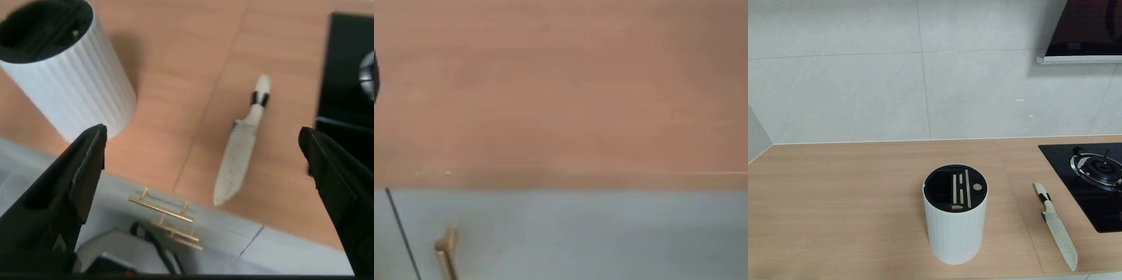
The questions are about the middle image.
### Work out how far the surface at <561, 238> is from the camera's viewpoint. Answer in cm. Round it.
Looks like 44 cm.

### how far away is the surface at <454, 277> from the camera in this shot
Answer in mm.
The surface at <454, 277> sits about 478 mm away.

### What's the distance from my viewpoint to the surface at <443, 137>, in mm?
I'd estimate 394 mm.

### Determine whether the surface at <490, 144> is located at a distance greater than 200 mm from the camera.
Yes.

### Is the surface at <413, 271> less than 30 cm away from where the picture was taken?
No.

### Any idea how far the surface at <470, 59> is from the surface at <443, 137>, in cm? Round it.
My estimate is 8 cm.

